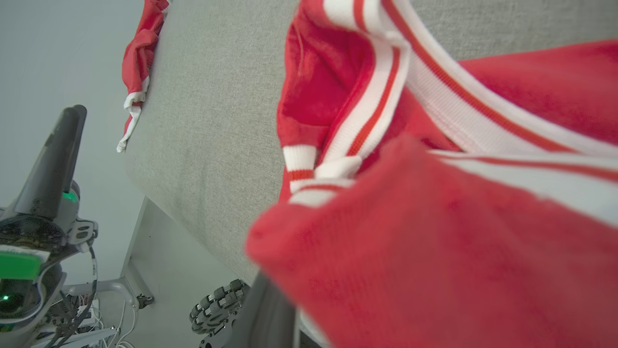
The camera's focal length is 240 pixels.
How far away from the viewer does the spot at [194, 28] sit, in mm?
336 millimetres.
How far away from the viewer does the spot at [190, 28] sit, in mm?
344 millimetres.
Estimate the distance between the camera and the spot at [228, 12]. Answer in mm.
287 millimetres.
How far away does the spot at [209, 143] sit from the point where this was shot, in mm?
253 millimetres.
